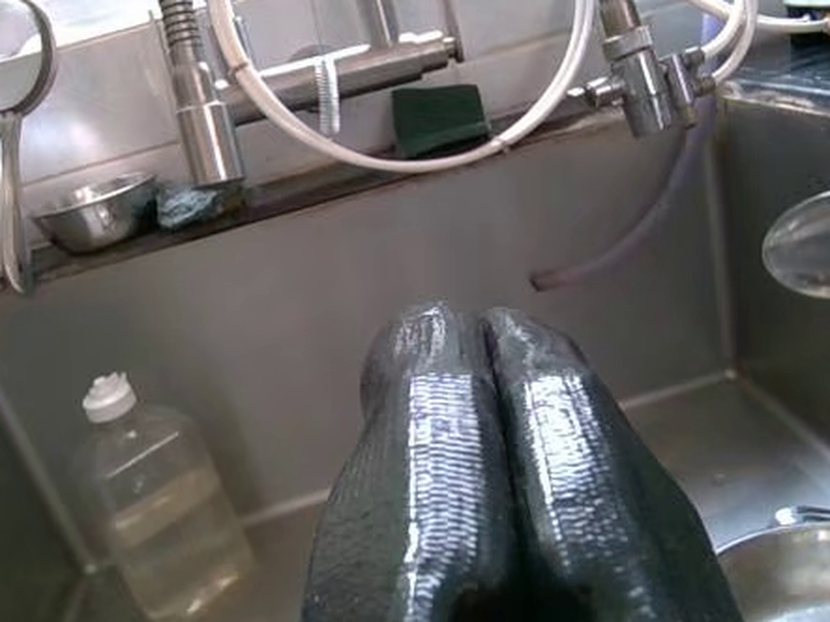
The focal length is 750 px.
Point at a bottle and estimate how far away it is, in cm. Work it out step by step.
Position in the image: (154, 501)
Edges: (101, 518), (214, 468)
Apparent size = sqrt((214 - 101)^2 + (518 - 468)^2) = 124 px
Actual size: about 7.5 cm
Depth = focal length * actual size / apparent size = 750 * 7.5 / 124 = 45.4 cm
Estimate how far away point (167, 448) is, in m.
0.476
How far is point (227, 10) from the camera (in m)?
0.467
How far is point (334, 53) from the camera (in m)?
0.492
